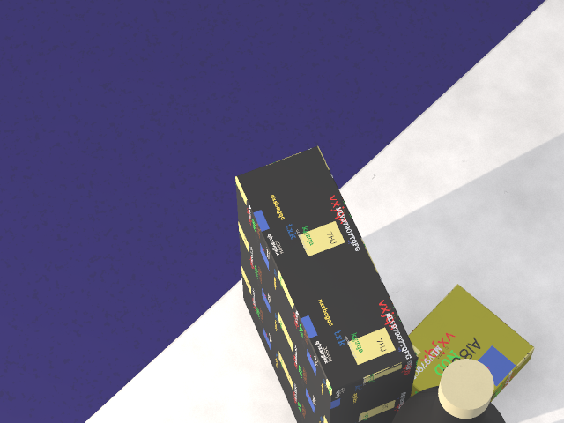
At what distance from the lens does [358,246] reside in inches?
42.19

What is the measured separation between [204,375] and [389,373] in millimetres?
254

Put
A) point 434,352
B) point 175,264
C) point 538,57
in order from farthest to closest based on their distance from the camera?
point 175,264 → point 538,57 → point 434,352

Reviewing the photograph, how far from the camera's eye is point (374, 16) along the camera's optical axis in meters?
2.165

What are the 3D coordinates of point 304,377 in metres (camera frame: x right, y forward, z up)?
(0.015, 1.125, -0.111)

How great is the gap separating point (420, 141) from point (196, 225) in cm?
73.3

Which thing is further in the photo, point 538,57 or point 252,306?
point 538,57

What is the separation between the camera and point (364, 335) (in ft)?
3.434

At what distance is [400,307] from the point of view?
1.288 meters

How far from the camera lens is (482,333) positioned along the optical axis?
124.9 cm

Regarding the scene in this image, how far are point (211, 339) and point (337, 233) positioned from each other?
237 mm

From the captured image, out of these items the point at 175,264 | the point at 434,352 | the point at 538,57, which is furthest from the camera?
the point at 175,264

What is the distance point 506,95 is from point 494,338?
22.2cm

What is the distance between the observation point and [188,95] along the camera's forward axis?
2118 millimetres

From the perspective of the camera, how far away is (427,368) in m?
1.238

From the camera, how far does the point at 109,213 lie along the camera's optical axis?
6.729 ft

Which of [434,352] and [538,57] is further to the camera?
[538,57]

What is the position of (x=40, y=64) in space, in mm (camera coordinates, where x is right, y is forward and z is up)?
(-306, 2137, 186)

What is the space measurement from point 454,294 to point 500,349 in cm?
5.4

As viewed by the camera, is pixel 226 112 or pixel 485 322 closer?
pixel 485 322

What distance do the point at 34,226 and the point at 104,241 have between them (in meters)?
0.088

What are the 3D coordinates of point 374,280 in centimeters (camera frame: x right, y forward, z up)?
(5.8, 106.2, -4.3)

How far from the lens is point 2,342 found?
198.3 cm
